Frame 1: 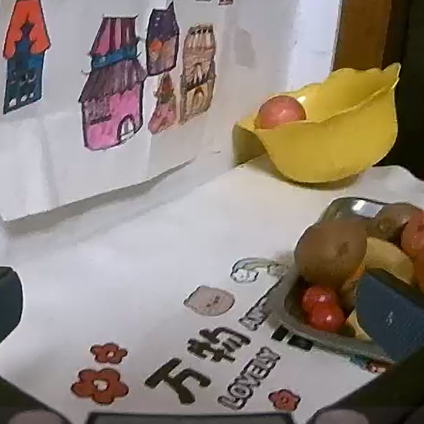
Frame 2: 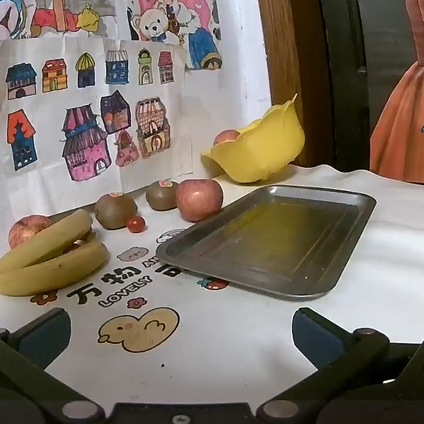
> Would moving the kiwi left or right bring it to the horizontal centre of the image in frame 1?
left
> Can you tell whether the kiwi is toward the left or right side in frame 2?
left
